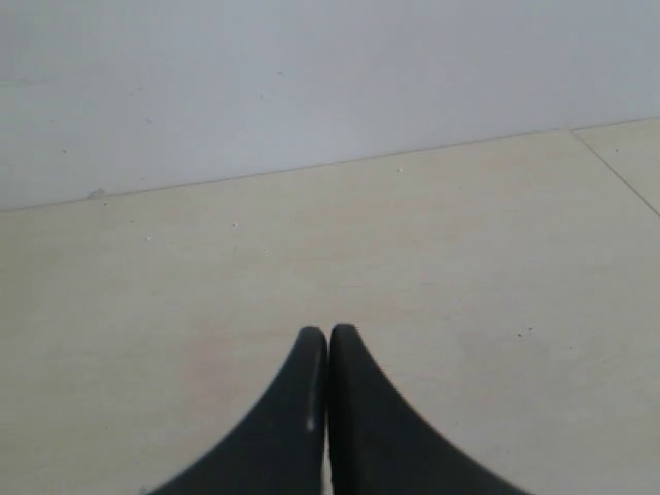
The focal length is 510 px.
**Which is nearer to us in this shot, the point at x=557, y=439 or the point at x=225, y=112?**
The nearer to the camera, of the point at x=557, y=439 and the point at x=225, y=112, is the point at x=557, y=439.

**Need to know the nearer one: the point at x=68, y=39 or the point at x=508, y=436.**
Out of the point at x=68, y=39 and the point at x=508, y=436, closest to the camera is the point at x=508, y=436.

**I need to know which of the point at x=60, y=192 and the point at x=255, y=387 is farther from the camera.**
As for the point at x=60, y=192 and the point at x=255, y=387, the farther away is the point at x=60, y=192.

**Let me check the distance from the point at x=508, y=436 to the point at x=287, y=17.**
The point at x=508, y=436 and the point at x=287, y=17 sit about 43.0 cm from each other.

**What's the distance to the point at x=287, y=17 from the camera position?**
Looking through the camera, the point at x=287, y=17 is about 52.0 cm away.

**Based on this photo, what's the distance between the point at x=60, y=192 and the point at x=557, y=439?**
From the point at x=60, y=192 to the point at x=557, y=439 it is 58.0 cm.

